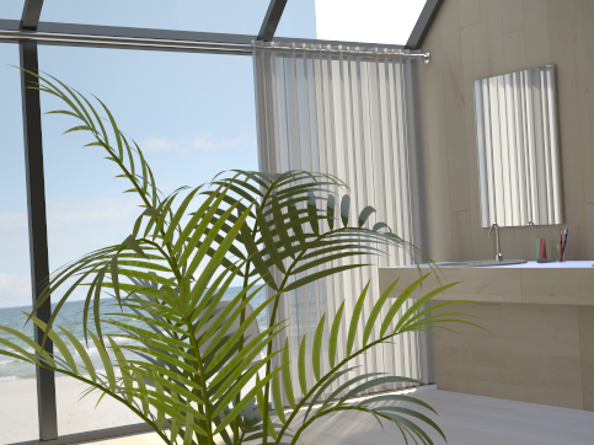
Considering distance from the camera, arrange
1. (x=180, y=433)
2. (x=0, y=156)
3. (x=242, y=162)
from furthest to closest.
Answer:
1. (x=242, y=162)
2. (x=0, y=156)
3. (x=180, y=433)

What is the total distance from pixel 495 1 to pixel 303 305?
6.81 ft

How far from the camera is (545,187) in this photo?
5943mm

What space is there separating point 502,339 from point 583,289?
1.13 m

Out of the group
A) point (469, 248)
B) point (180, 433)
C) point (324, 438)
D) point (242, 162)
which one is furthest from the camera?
point (242, 162)

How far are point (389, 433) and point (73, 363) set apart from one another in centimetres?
368

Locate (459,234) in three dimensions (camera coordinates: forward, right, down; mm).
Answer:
(6609, 993, 71)

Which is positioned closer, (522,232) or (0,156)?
(522,232)

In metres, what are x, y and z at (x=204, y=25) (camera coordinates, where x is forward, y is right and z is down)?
(16.60, -1.39, -3.00)

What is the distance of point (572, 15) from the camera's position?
5.75 metres

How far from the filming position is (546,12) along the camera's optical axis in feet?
19.4

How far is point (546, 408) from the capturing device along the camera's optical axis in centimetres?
574

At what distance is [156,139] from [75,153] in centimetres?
120

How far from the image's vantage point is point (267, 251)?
2.06 meters

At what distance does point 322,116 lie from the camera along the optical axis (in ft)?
20.8

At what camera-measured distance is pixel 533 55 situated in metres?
6.01

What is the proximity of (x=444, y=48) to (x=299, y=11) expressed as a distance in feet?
34.6

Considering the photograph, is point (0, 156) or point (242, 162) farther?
point (242, 162)

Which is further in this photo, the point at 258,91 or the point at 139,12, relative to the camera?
the point at 139,12

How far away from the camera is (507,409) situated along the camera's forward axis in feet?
19.0

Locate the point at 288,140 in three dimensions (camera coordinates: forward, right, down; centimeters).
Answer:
(628, -5, -47)

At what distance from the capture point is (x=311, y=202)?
2.15 m

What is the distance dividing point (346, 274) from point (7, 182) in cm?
1028
